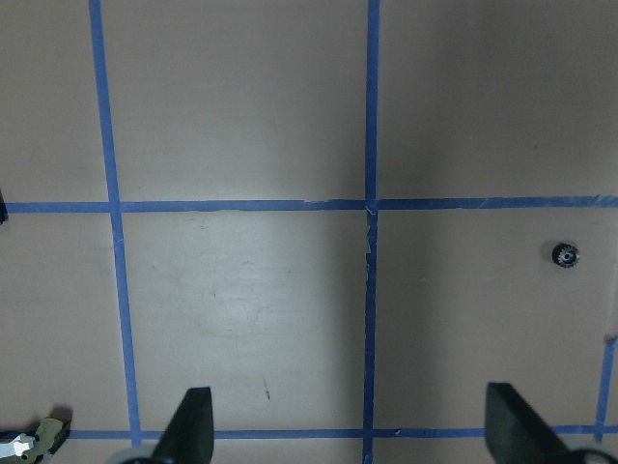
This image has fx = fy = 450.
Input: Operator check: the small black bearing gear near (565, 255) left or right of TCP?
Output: Right.
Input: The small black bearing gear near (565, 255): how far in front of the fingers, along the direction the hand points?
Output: 26.8 cm.
